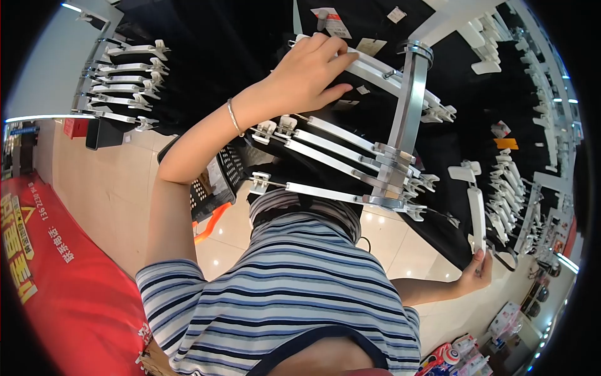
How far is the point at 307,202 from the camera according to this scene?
1.394 ft

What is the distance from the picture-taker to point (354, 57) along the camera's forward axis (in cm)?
20.2

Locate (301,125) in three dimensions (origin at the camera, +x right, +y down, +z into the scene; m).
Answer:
(0.008, -0.087, 0.257)

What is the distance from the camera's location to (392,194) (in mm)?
172

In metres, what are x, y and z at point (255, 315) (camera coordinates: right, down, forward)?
(-0.040, 0.125, 0.157)

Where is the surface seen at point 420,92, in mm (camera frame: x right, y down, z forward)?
(129, -99, 151)

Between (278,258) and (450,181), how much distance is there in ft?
1.000

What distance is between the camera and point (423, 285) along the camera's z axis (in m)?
0.322

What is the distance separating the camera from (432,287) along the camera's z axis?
0.307m

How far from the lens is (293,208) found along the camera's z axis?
0.431 meters

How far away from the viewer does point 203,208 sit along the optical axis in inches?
43.54

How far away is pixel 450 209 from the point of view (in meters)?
0.289

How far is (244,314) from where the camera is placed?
0.510 feet

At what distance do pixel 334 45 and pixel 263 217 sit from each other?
1.234 feet

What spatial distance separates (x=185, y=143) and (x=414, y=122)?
27.8 centimetres
